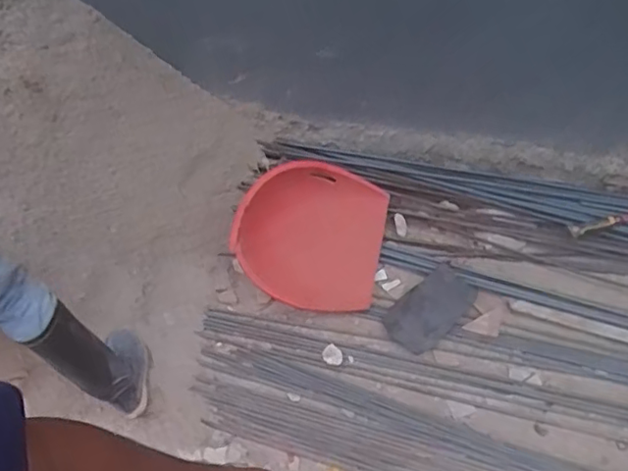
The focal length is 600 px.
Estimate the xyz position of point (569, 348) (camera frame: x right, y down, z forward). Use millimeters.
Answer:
(698, 310, 1637)

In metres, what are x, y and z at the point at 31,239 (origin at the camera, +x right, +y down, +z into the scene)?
(-0.771, 0.012, 1.637)

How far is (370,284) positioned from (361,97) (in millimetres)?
601

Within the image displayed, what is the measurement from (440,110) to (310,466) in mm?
1128

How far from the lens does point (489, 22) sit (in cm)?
170.4

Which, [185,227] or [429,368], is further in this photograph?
[185,227]

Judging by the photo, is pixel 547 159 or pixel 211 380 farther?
pixel 547 159

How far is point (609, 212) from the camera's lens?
5.878 feet

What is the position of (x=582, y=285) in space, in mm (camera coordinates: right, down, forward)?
(793, 146, 1770)

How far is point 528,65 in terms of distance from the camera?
69.21 inches

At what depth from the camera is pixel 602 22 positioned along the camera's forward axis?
168.7cm

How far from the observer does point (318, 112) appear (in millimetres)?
1980

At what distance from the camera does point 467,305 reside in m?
1.703

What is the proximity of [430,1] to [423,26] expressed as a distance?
0.234ft

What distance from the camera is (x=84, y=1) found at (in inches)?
70.84

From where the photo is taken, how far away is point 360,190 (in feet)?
6.181

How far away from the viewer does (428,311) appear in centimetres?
168.6

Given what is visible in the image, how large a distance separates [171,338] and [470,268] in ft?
2.987

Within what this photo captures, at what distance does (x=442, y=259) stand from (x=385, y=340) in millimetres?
336

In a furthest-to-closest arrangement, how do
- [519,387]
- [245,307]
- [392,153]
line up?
[392,153]
[245,307]
[519,387]

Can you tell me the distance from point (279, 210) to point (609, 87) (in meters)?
1.039

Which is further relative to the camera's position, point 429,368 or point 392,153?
point 392,153

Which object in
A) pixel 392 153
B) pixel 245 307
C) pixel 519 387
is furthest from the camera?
pixel 392 153
